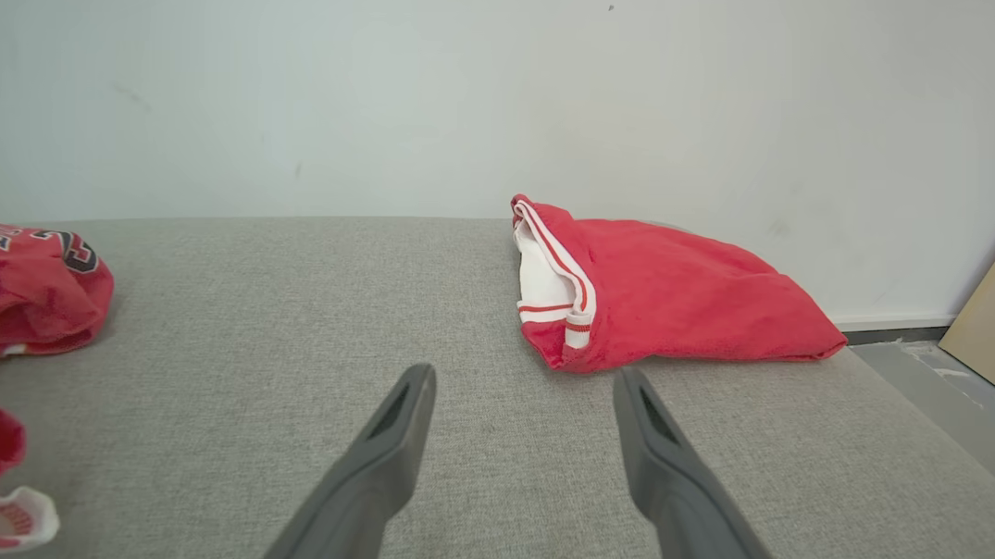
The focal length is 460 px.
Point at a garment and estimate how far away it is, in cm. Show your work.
Pixel: (643, 290)
Endpoints: (520, 277), (839, 349)
Size in the image = √((839 − 520)² + (349 − 277)²) = 327 px
Real size ≈ 21.4 cm
Depth = focal length × real size ÷ size in the image = 460 × 21.4 ÷ 327 = 30.1 cm
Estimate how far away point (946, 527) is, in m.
0.198
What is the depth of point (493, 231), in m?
0.404
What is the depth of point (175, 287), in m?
0.280
